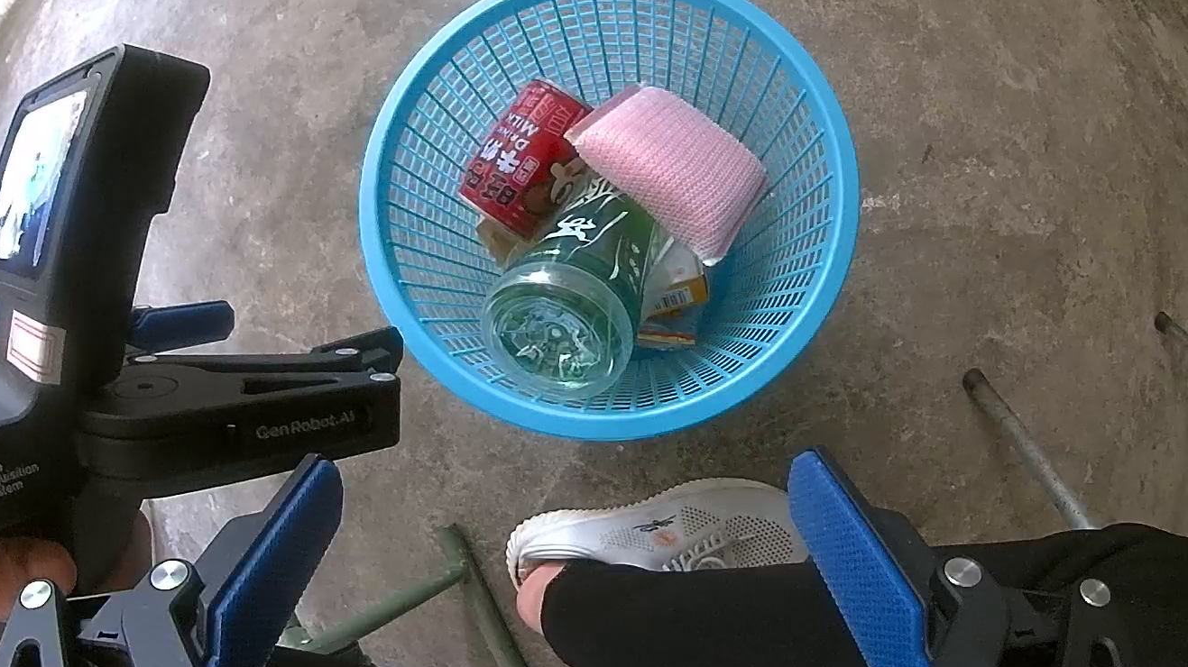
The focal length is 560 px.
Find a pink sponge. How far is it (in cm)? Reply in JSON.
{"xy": [649, 142], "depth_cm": 29.3}
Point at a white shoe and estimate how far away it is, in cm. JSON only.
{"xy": [695, 525], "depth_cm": 39.0}
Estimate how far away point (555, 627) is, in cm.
32.0
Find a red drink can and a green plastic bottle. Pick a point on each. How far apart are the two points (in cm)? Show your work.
Red drink can: pixel (520, 175), depth ≈ 31.6 cm
Green plastic bottle: pixel (559, 322), depth ≈ 24.0 cm
Gap across the image ≈ 8.6 cm
Depth gap = 31.6 − 24.0 = 7.6 cm
Straight-line distance = √(gap across the image² + depth gap²) = √(8.6² + 7.6²) = 11.5 cm
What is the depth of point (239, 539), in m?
0.083
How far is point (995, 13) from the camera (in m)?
0.422
